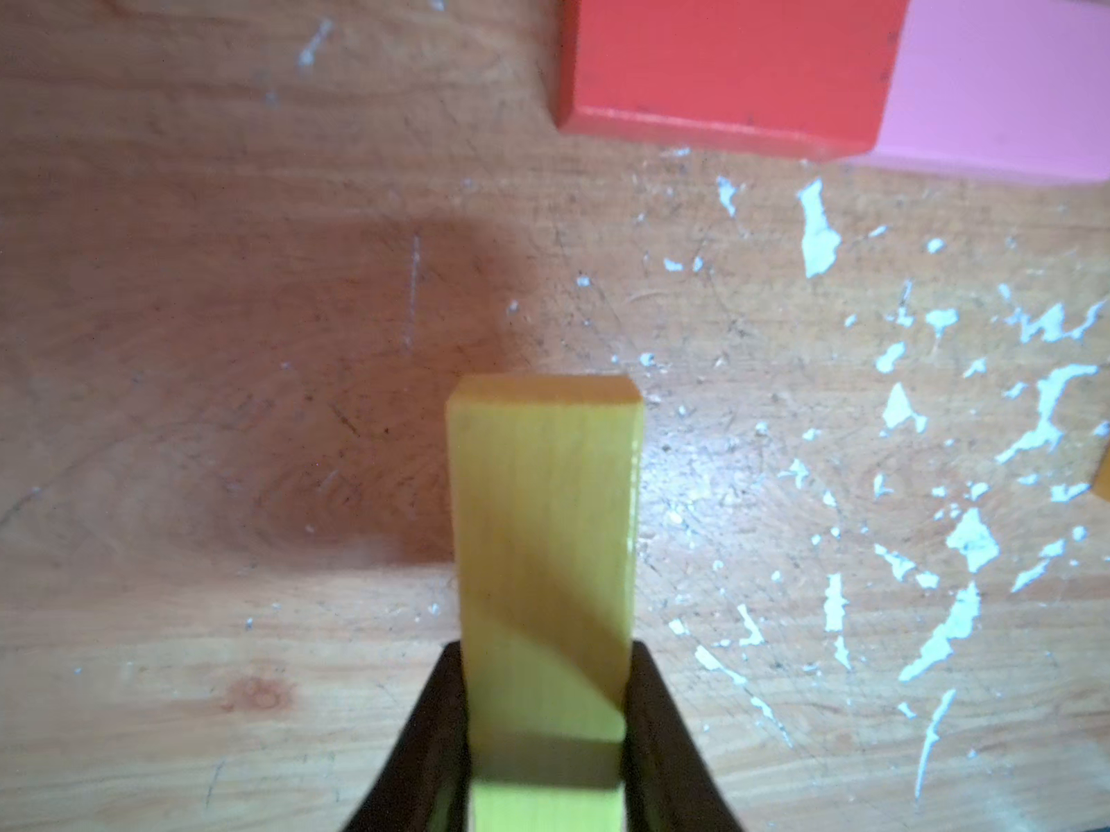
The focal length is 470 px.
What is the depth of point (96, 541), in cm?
10.0
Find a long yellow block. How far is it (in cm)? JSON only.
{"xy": [544, 435], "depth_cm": 6.7}
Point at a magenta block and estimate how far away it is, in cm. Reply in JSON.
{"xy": [1020, 79], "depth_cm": 9.3}
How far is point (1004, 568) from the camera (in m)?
0.150
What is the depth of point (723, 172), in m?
0.100
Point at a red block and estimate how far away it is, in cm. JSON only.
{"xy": [757, 76], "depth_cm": 8.4}
